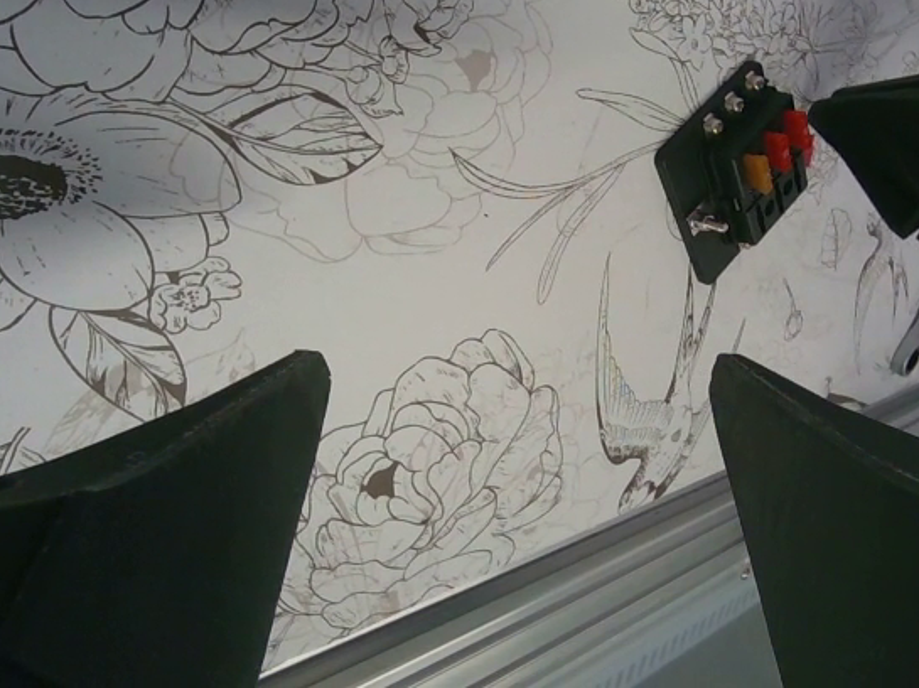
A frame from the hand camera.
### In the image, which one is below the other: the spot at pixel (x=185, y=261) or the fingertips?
The fingertips.

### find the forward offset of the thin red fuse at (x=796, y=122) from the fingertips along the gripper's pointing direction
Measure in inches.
6.2 in.

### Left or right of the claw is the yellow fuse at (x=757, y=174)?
Right.

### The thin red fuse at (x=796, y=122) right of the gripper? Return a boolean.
True

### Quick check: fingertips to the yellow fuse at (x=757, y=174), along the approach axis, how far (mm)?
135 mm.

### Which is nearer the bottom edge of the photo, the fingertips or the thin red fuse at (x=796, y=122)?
The fingertips.

